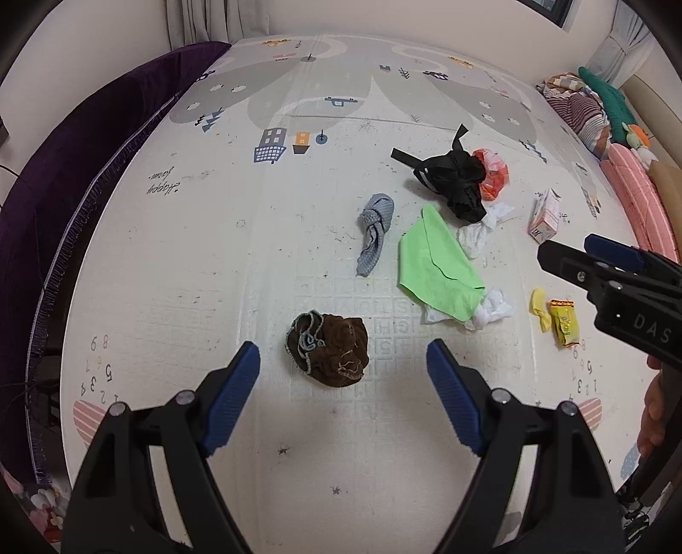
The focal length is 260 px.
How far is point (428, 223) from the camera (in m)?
0.363
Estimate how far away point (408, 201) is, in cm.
38.1
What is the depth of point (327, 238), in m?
0.344
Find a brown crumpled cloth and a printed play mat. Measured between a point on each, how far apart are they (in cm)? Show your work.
Brown crumpled cloth: at (328, 349), depth ≈ 22.7 cm
Printed play mat: at (264, 222), depth ≈ 34.6 cm
Offset in the image plane ≈ 16.8 cm
Depth offset = 34.6 - 22.7 = 11.9 cm
Distance = sqrt(offset in the image plane^2 + depth offset^2) = sqrt(16.8^2 + 11.9^2) = 20.6 cm
